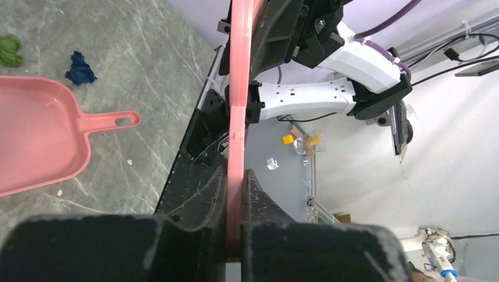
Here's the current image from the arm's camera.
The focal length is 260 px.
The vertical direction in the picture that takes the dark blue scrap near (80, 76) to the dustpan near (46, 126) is down.
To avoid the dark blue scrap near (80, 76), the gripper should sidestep right.
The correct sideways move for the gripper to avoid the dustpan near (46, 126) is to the right.
